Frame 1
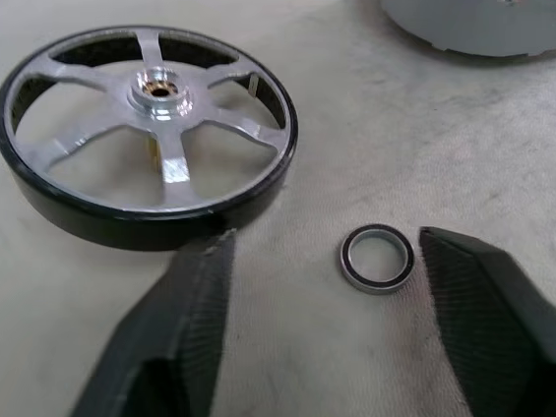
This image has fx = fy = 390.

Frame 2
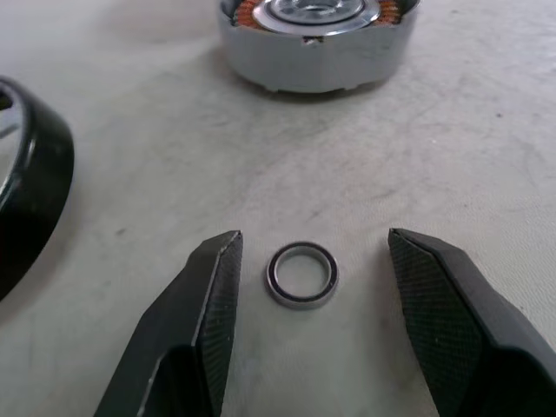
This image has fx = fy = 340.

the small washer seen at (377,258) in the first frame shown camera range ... 113 millimeters.
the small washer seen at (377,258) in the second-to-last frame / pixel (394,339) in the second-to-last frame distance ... 23 millimeters.
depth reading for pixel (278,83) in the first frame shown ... 126 millimeters.
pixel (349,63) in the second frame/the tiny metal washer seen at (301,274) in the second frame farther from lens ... Pixel (349,63) in the second frame.
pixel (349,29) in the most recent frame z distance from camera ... 149 millimeters.
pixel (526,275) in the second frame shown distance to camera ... 101 millimeters.
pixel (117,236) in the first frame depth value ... 94 millimeters.
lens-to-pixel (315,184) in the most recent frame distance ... 127 millimeters.
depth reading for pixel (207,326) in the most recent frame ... 68 millimeters.
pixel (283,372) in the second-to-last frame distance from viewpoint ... 99 millimeters.
